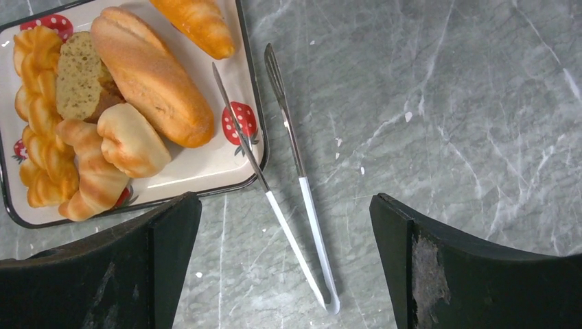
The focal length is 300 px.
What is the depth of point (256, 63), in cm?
34.3
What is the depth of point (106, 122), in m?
0.286
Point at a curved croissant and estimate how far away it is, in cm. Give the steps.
Location: (103, 181)
Edge pixels: (91, 123), (94, 214)
Size in the image = sqrt((94 - 91)^2 + (214 - 123)^2) = 91 px
Real size: about 10.4 cm
Depth = focal length * real size / size in the image = 300 * 10.4 / 91 = 34.3 cm
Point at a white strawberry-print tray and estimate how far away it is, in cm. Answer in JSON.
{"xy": [208, 169], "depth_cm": 34.8}
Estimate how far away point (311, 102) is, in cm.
33.4
